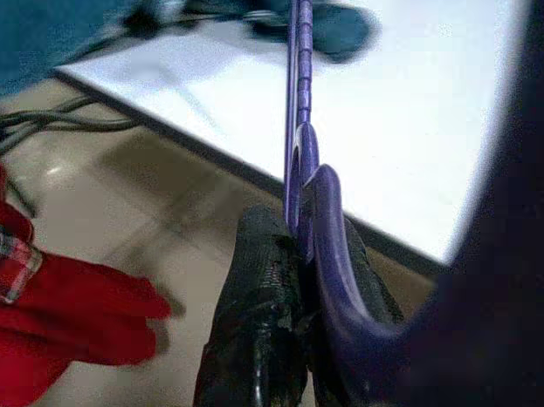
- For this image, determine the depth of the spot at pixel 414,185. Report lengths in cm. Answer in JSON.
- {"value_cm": 19.1}
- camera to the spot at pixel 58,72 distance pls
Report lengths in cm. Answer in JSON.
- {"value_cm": 26.1}
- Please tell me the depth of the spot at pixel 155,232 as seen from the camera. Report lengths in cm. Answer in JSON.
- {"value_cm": 86.9}
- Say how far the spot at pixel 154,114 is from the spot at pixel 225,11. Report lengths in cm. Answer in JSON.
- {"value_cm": 12.3}
